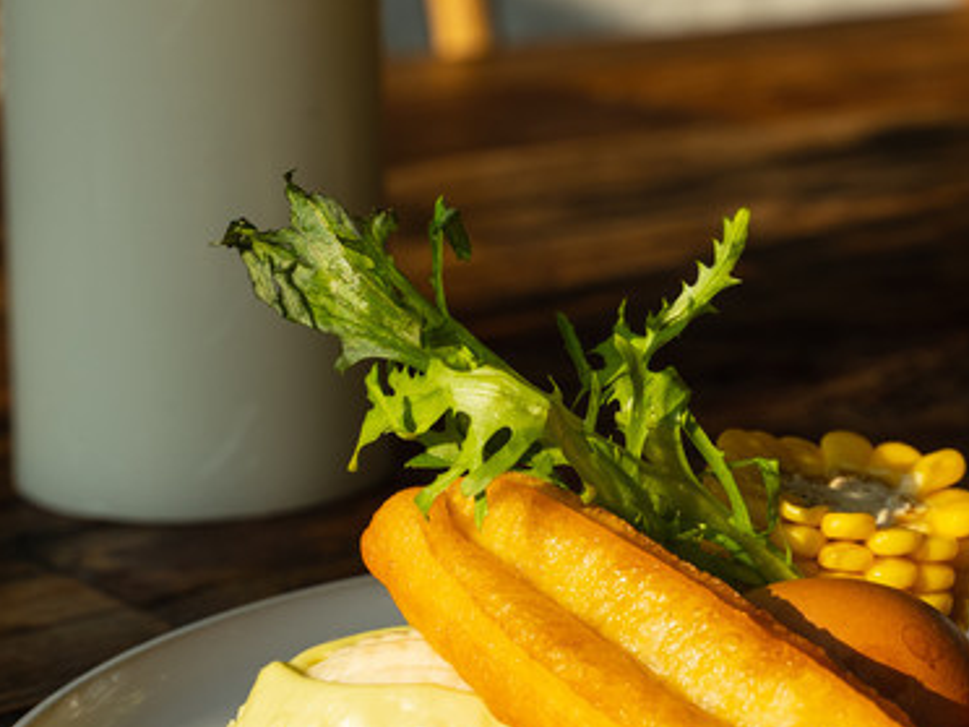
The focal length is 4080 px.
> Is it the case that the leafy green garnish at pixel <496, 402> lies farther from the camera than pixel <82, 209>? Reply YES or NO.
NO
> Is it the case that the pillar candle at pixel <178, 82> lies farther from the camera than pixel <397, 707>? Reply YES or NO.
YES
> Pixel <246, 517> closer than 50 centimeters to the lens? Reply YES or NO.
NO
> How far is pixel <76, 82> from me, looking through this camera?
about 84.0 centimeters
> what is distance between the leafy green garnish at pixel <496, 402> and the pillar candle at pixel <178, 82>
about 18.3 centimeters
